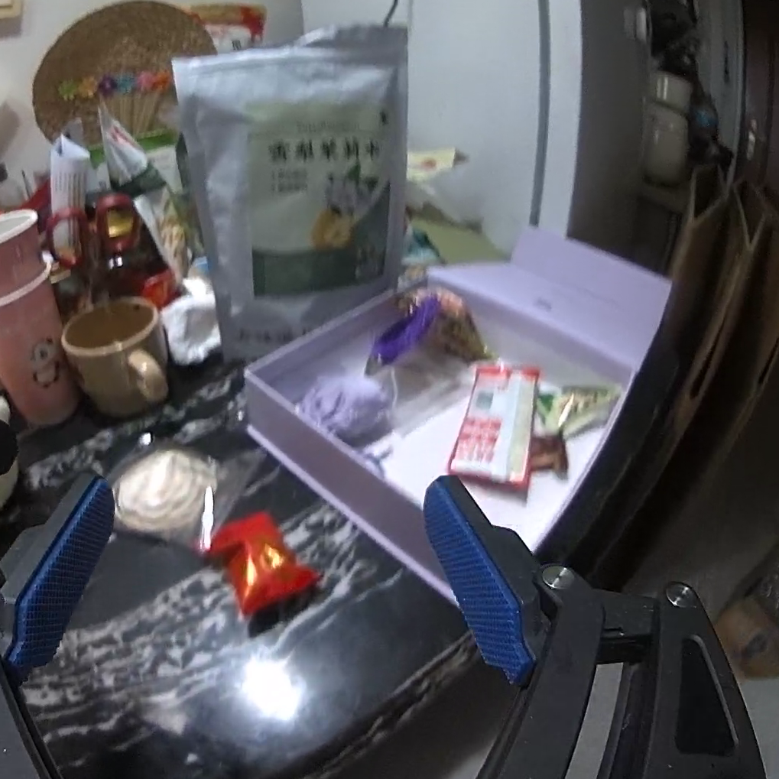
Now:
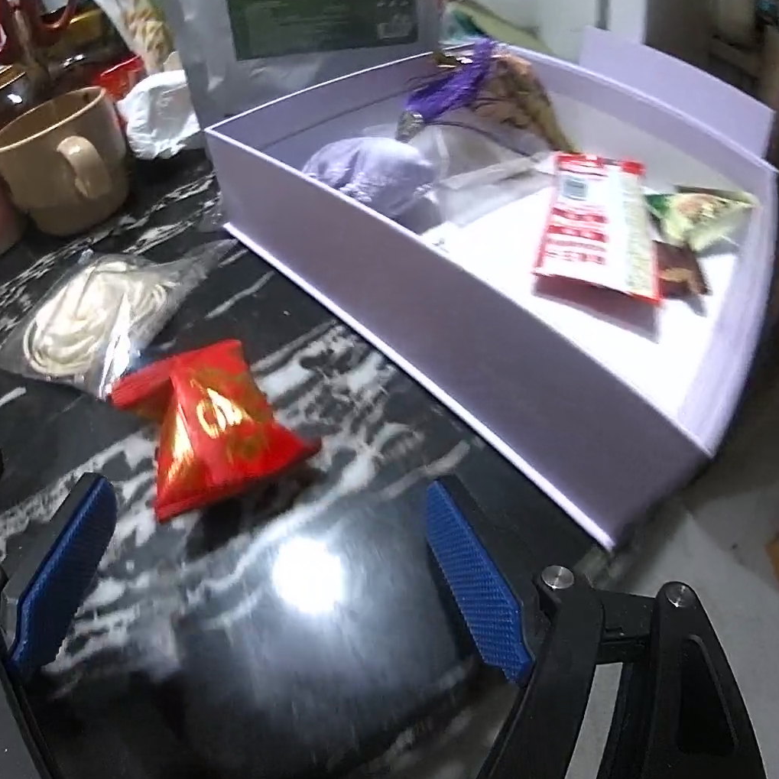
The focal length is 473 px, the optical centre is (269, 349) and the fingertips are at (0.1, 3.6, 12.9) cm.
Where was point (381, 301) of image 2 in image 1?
[353, 496]
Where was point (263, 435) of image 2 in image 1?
[293, 569]
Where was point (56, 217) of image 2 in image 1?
[114, 403]
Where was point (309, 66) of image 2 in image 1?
[305, 302]
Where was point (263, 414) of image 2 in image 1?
[291, 557]
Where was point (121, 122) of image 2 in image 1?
[165, 332]
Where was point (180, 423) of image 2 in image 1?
[250, 566]
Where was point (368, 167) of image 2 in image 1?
[347, 404]
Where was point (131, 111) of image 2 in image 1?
[171, 324]
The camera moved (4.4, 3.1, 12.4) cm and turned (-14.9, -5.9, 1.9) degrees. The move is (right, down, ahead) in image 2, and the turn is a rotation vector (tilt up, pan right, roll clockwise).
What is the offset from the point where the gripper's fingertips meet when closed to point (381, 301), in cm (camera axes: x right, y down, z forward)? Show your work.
In image 1: (353, 496)
Lens distortion: too large to triangulate
Depth by eye ≈ 15.7 cm
Right of the camera = (x - centre x) × depth / focal length = (381 - 269) × 15.7 / 473 = 3.7 cm
Down from the camera = (y - centre y) × depth / focal length = (301 - 349) × 15.7 / 473 = -1.6 cm
From the fingertips = (right, down, depth) - fingertips = (3.7, -1.6, 15.7) - (0.1, 3.6, 12.9) = (3.6, -5.2, 2.8) cm
Is that point where the fingertips would close? no
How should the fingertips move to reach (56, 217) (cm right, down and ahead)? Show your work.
In image 1: (114, 403)
Lens distortion: too large to triangulate
Depth by eye ≈ 26.2 cm
Right of the camera ≈ -13.1 cm
Down from the camera ≈ -8.1 cm
From the fingertips = (right, down, depth) - fingertips = (-13.1, -8.1, 26.2) - (0.1, 3.6, 12.9) = (-13.2, -11.7, 13.3) cm
Is that point where the fingertips would close? no
